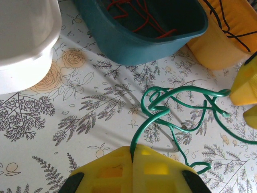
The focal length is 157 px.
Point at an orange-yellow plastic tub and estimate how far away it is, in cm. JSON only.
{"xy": [217, 48], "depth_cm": 23.5}
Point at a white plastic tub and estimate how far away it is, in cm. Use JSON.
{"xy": [24, 40], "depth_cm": 17.2}
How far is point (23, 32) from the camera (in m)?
0.176
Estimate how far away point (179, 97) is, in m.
0.228
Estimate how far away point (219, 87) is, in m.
0.273
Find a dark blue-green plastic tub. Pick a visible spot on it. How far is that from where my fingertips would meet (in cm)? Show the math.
Where the fingertips would meet: pixel (132, 153), depth: about 9.4 cm
Dark blue-green plastic tub: pixel (132, 44), depth: about 15.9 cm
Ahead = object depth - fingertip depth = 15.9 - 9.4 = 6.5 cm
Right of the fingertips: about 0.1 cm
Down from the fingertips: about -8.7 cm
Total distance = sqrt(ahead^2 + right^2 + down^2) = sqrt(6.5^2 + 0.1^2 + (-8.7)^2) = 10.9 cm
